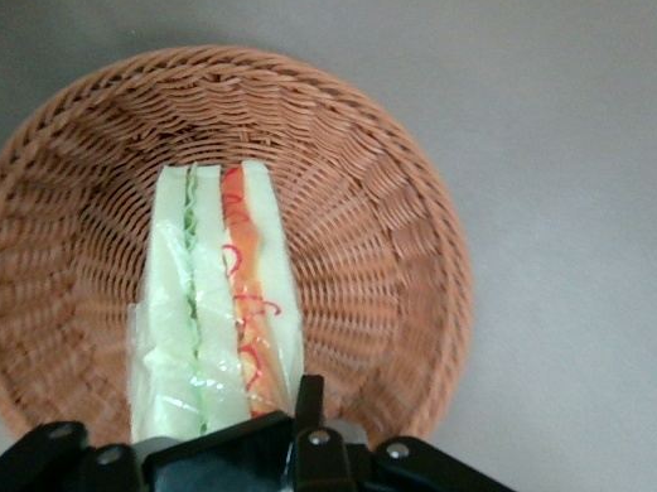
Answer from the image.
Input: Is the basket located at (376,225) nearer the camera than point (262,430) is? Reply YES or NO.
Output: NO.
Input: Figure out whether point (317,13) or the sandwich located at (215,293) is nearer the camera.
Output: sandwich located at (215,293)
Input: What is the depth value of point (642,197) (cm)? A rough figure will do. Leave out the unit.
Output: 32
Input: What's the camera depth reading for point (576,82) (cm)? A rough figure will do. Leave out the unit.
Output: 31
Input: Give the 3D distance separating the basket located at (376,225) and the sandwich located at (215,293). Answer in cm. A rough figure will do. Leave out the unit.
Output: 17
